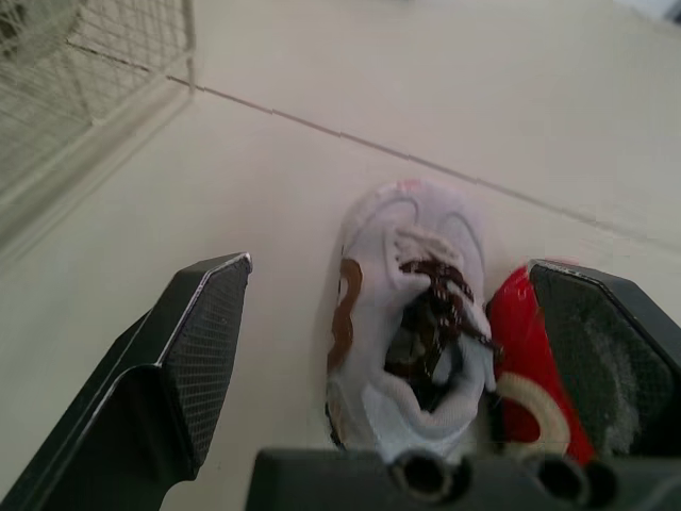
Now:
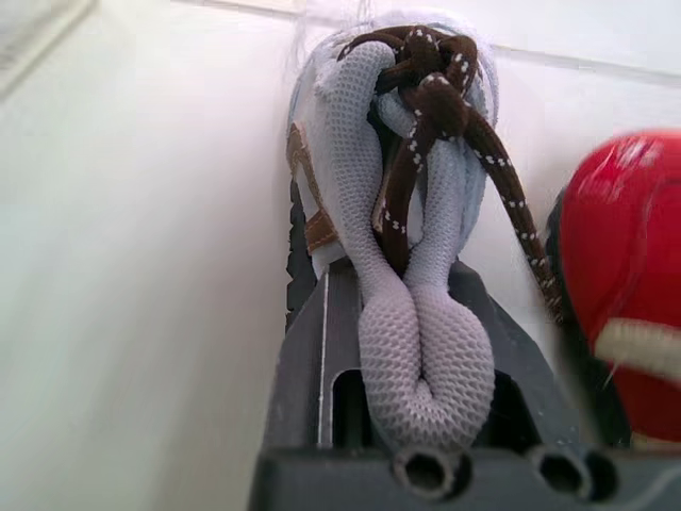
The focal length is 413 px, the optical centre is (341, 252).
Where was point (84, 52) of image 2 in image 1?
[177, 135]
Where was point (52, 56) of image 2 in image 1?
[155, 136]
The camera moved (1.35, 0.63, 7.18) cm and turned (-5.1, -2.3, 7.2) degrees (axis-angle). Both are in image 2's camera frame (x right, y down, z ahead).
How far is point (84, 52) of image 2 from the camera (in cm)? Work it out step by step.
Match in image 1: (177, 135)
Lens distortion: small
Without the rotation = (177, 135) rotated by (5.1, 2.3, -7.2) degrees = (176, 117)
Disparity in x = 176 - 84 = 92 px
Pixels from centre = 176 - 341 = -165 px
Depth = (focal length * move right - pixels from centre * move ahead) / disparity = (413 * 1.35 - (-165) * 7.18) / 92 = (557.55 - (-1184.7)) / 92 = 1742.25 / 92 = 18.9 cm
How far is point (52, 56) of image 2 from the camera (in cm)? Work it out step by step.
Match in image 1: (155, 136)
Lens distortion: small
Without the rotation = (155, 136) rotated by (5.1, 2.3, -7.2) degrees = (155, 122)
Disparity in x = 155 - 52 = 103 px
Pixels from centre = 155 - 341 = -186 px
Depth = (focal length * move right - pixels from centre * move ahead) / disparity = (413 * 1.35 - (-186) * 7.18) / 103 = (557.55 - (-1335.48)) / 103 = 1893.03 / 103 = 18.4 cm
